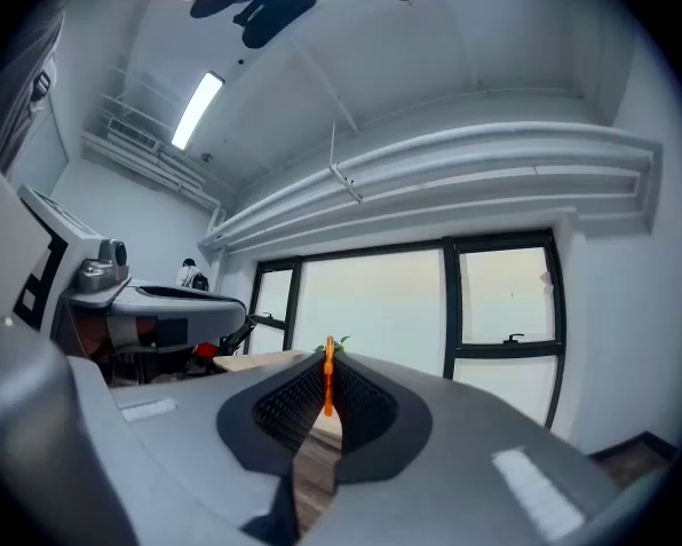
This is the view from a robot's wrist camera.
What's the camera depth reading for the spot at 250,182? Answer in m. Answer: 2.62 meters
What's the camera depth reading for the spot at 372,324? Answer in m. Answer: 1.49 meters
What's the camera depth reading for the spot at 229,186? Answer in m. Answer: 2.64 meters
